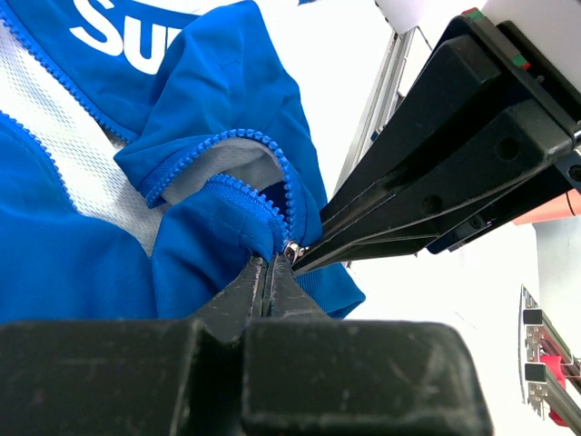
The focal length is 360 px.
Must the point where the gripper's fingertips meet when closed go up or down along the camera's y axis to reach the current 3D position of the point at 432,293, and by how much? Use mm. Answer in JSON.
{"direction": "down", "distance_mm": 77}

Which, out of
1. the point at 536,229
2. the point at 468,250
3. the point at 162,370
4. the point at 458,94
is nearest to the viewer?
the point at 162,370

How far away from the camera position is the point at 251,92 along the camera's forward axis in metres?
0.258

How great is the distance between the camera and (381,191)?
15.6 cm

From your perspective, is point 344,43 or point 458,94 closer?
point 458,94

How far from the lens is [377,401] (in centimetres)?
3.1

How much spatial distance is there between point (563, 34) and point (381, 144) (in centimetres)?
6.8

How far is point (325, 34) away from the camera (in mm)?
413

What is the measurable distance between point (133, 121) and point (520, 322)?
0.753m

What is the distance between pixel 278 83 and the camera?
10.89 inches

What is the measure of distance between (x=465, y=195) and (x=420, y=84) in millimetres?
46

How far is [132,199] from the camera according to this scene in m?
0.209

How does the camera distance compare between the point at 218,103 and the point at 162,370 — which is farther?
the point at 218,103

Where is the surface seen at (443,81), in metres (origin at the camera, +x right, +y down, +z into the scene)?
(0.058, -0.050, 0.127)

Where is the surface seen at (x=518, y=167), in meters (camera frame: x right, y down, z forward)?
(0.077, -0.018, 0.116)

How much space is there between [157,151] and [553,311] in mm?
1046

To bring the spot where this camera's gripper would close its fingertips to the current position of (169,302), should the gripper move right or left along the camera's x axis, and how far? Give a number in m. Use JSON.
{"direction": "left", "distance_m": 0.039}

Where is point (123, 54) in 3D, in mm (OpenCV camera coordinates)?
(-105, -110, 232)

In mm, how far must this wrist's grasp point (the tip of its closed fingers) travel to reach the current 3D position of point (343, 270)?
147

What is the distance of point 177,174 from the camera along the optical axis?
156 mm

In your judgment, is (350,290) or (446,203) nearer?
(446,203)

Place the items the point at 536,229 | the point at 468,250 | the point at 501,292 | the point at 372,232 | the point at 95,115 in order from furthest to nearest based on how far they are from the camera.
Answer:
the point at 536,229, the point at 501,292, the point at 468,250, the point at 95,115, the point at 372,232

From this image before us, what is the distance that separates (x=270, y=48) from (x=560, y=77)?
0.193 meters

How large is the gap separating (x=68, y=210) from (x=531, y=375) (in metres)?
0.754

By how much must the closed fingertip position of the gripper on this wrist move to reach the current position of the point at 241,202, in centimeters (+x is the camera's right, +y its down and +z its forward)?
(-1.1, -2.4, -1.1)

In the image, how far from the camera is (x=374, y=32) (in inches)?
19.92

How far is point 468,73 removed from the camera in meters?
0.120
